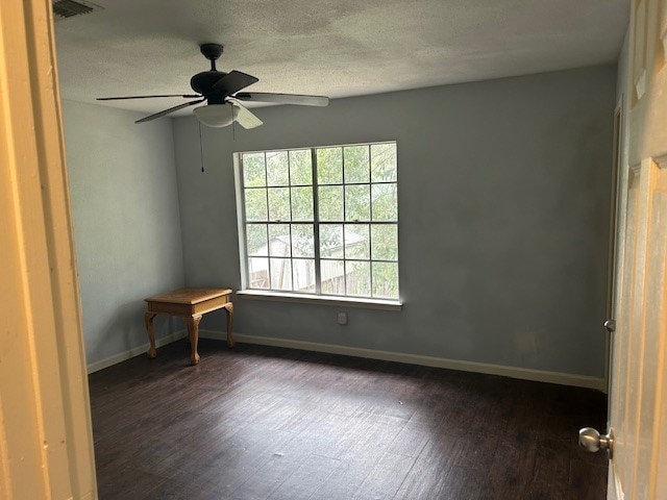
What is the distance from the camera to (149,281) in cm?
506

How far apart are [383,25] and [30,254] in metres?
2.33

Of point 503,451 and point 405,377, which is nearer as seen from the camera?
point 503,451

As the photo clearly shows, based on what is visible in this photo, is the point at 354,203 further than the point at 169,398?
Yes

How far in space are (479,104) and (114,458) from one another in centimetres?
361

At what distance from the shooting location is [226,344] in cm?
512

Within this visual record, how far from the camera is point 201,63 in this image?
3102 millimetres

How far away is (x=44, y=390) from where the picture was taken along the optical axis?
589 mm

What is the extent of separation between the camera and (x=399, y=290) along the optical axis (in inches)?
172

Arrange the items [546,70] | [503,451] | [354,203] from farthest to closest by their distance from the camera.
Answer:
[354,203]
[546,70]
[503,451]

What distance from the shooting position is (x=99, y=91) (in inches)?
150

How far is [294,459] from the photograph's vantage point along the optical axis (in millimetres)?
2869

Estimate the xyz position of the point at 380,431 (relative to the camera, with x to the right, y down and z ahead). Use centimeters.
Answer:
(31, 119, 317)

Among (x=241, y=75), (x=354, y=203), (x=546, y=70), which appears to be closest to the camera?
(x=241, y=75)

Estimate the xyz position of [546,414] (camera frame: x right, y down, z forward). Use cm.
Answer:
(147, 113, 334)

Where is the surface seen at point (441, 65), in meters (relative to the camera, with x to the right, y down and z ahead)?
(0.74, -1.27, 3.31)

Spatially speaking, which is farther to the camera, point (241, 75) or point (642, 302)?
point (241, 75)

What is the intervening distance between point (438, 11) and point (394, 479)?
7.96ft

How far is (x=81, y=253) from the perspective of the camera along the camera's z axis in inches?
172

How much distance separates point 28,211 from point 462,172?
12.3 ft

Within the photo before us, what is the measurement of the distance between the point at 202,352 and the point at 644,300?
466 centimetres

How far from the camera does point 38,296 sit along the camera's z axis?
576 mm

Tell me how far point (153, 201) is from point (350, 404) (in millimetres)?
2982
